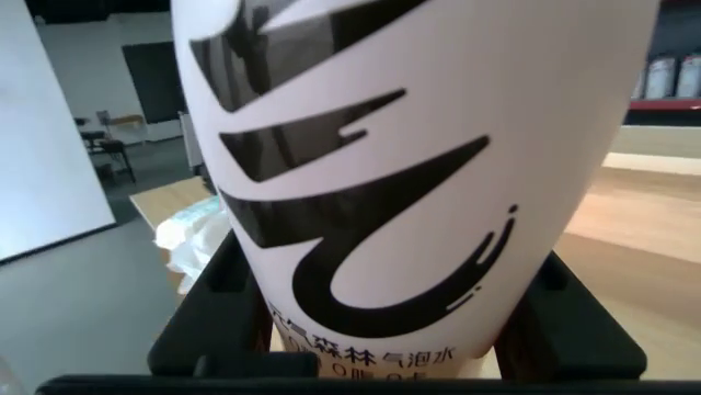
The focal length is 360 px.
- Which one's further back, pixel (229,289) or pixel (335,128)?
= pixel (229,289)
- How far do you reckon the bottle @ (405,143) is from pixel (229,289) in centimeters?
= 5.8
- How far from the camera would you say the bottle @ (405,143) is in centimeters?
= 4.7
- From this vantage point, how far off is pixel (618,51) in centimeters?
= 4.5
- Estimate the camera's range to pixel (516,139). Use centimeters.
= 4.7
